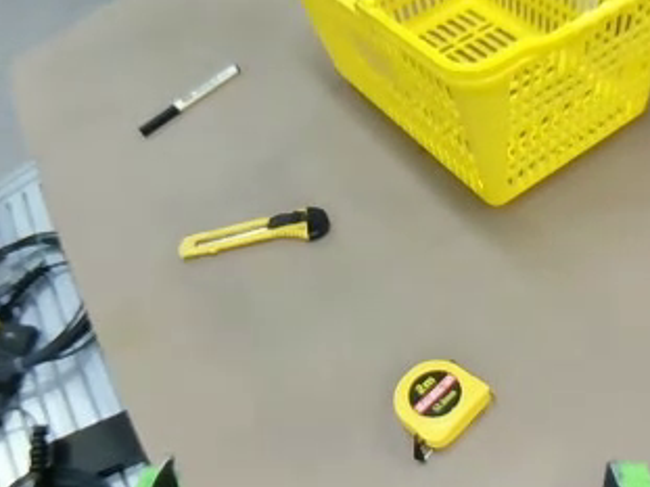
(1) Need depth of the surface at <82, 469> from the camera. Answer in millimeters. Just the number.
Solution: 746
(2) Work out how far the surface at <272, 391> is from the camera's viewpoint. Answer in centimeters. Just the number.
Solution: 59.6
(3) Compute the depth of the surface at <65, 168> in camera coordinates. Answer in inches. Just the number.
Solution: 33.4
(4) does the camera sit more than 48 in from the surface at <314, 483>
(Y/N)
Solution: N
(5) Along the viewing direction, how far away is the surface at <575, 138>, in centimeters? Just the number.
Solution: 62.1
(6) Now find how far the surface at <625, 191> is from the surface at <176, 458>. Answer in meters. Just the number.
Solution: 0.439
